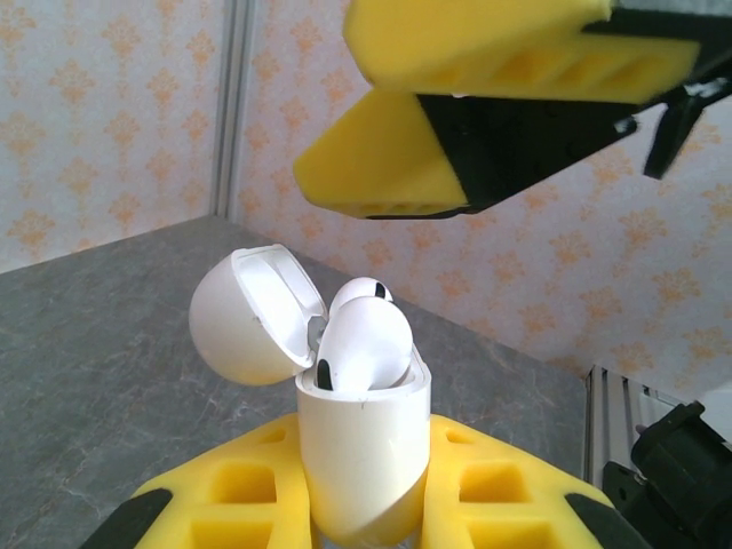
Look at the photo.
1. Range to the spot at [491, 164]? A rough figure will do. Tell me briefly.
The spot at [491, 164] sits 17 centimeters from the camera.
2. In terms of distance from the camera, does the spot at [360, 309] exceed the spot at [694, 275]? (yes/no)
No
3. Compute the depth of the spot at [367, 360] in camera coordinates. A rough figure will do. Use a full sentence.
From the lens, the spot at [367, 360] is about 6 centimeters away.
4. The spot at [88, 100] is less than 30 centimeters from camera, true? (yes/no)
No
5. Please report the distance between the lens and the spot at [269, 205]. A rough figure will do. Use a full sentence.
The z-distance from the camera to the spot at [269, 205] is 86 centimeters.
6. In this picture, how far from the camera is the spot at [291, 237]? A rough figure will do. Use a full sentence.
The range from the camera to the spot at [291, 237] is 86 centimeters.
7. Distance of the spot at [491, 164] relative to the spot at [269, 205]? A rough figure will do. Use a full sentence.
The actual distance between the spot at [269, 205] and the spot at [491, 164] is close to 73 centimeters.
